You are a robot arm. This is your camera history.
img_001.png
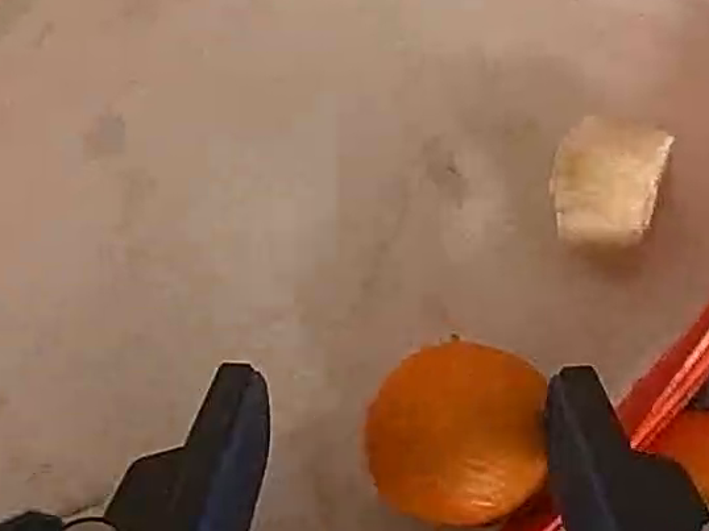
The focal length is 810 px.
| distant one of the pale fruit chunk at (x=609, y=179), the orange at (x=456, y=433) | pale fruit chunk |
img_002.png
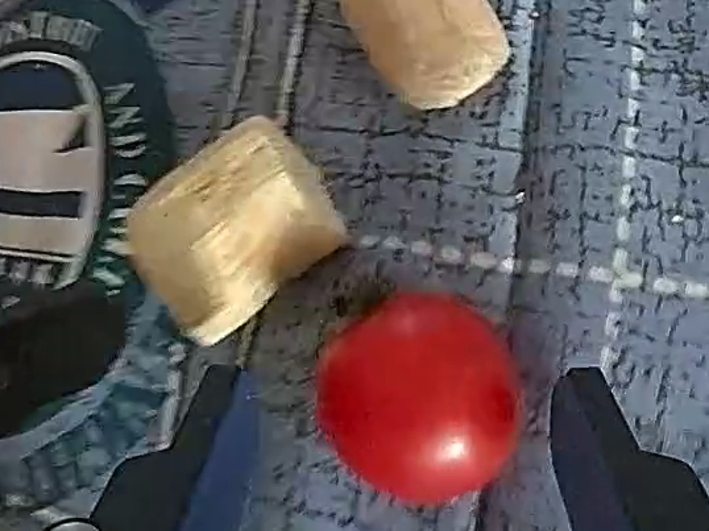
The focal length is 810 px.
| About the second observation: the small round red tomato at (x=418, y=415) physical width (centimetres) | 3.2 |
